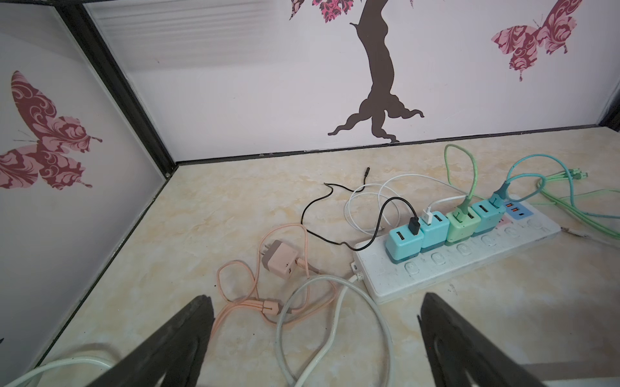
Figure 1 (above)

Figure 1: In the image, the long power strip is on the right.
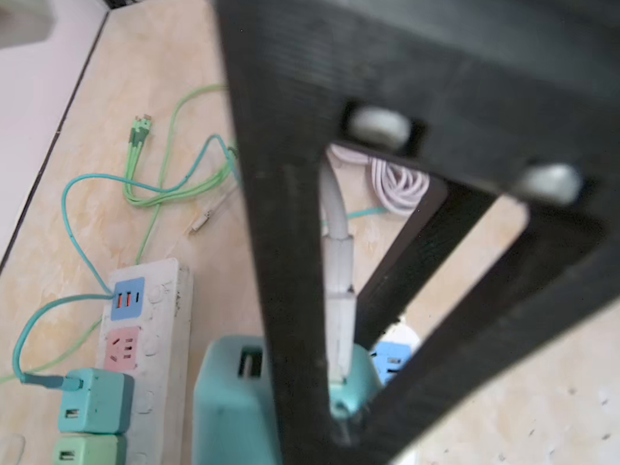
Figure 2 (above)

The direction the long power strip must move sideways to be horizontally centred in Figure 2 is right.
